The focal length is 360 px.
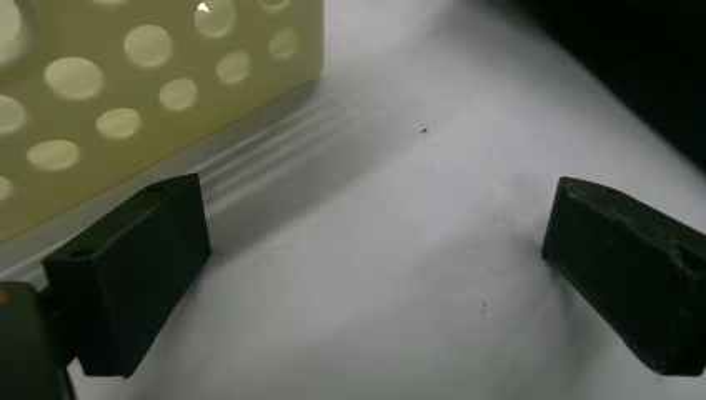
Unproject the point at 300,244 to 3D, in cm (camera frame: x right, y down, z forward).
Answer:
(-1.4, 1.2, 9.6)

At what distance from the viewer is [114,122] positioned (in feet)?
0.274

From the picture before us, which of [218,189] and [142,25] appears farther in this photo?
[218,189]

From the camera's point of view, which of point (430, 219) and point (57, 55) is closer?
point (57, 55)

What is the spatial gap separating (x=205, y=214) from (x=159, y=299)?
0.034 meters

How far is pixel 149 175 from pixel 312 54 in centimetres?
5.9

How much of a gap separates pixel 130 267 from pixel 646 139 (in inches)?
5.70

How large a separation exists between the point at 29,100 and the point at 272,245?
0.058 metres

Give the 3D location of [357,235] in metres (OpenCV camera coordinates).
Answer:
(0.001, 0.010, 0.098)

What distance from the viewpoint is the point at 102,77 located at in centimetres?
7.3

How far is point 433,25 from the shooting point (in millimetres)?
131

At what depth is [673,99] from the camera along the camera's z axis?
0.393 feet

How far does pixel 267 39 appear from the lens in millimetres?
91

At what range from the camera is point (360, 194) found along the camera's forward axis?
10.3 centimetres

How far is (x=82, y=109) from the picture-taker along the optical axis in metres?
0.076

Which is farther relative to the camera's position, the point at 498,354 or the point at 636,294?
the point at 498,354

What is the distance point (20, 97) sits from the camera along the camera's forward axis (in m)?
0.068
